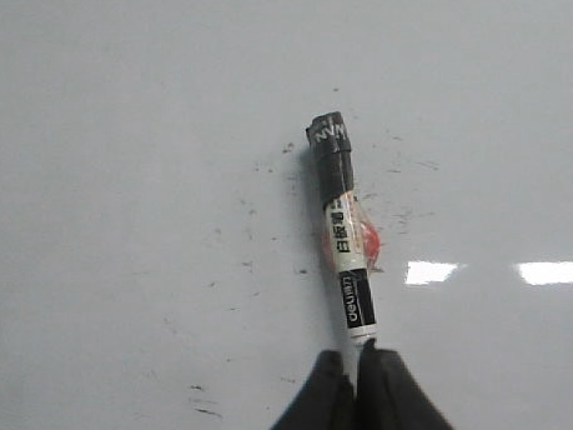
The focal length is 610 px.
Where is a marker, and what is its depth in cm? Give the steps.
Location: (328, 141)
Endpoints: (323, 115), (369, 337)
Size in the image = sqrt((369 - 323)^2 + (337 - 115)^2) = 227 px
True size ≈ 11.1 cm
Distance = focal length * true size / size in the image = 610 * 11.1 / 227 = 29.8 cm
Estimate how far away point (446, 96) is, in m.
0.332
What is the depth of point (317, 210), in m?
0.325
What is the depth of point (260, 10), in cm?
33.9
